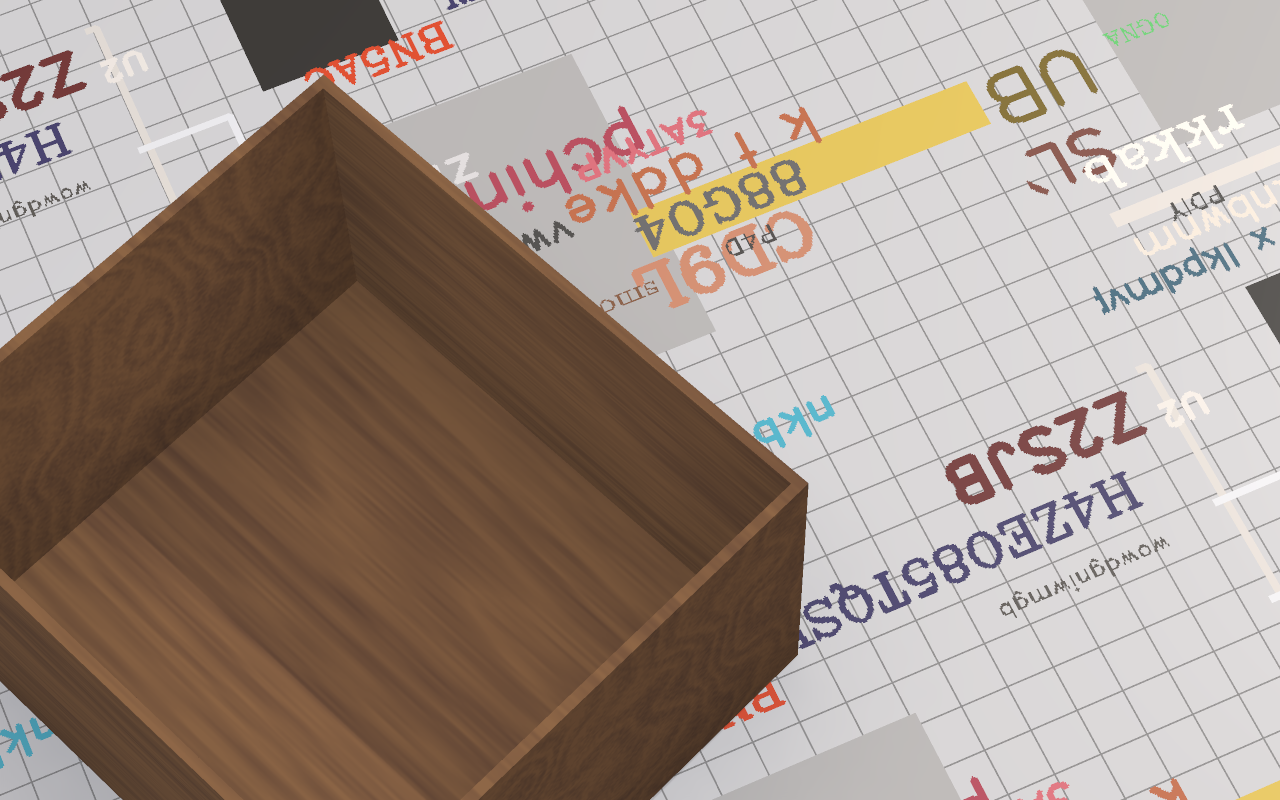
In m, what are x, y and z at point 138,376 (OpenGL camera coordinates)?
(-0.104, 0.005, -0.733)

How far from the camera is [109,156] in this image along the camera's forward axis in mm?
803

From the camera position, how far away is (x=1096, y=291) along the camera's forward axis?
0.783 m

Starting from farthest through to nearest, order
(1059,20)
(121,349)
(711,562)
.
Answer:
(1059,20) > (121,349) > (711,562)

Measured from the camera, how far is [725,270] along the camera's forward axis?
2.582 feet

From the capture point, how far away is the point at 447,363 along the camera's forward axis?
0.774 m

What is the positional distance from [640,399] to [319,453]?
0.095m

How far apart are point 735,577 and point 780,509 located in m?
0.017

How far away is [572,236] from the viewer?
31.16 inches

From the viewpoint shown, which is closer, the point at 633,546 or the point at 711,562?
the point at 711,562

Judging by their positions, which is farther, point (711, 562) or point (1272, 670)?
point (1272, 670)

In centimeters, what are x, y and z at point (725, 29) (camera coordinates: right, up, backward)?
(2.0, 8.6, -81.7)

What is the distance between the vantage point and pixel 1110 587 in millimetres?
750

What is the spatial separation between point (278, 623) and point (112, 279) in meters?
0.090

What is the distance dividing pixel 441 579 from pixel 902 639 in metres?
0.099

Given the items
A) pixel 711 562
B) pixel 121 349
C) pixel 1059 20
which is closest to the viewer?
pixel 711 562

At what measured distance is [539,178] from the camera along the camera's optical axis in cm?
79.9

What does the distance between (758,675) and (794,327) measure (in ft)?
0.291

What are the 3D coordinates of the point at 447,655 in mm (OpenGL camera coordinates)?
(-41, -54, -742)

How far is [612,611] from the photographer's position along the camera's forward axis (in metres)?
0.746

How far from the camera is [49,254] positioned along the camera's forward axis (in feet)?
2.597

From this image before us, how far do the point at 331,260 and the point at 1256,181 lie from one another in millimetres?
209

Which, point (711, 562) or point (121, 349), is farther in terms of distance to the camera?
point (121, 349)
